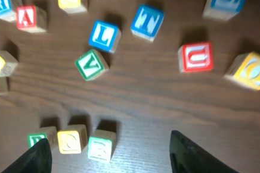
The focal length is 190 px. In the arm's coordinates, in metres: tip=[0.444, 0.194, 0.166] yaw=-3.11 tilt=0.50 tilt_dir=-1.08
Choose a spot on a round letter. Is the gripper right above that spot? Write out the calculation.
Round letter: pixel (252, 70)
Where the gripper would land: (134, 107)
Error right in the picture ≈ 0.125 m
Error up in the picture ≈ 0.047 m
Picture right, in the arm's axes = (cos(yaw), sin(yaw)) = (cos(-3.11), sin(-3.11)) = (-1.000, -0.032)
Picture up, in the arm's axes = (-sin(yaw), cos(yaw)) = (0.032, -1.000)
Move = error right × picture right + error up × picture up = 0.125 × (-1.000, -0.032) + 0.047 × (0.032, -1.000) = (-0.123, -0.051) m
Target = tip + move = (0.444, 0.194) + (-0.123, -0.051) = (0.321, 0.143) m
Length of the move = √((-0.123)² + (-0.051)²) = 0.133 m
Lined up (within 0.02 m)? 0.133 ≥ 0.02, so no
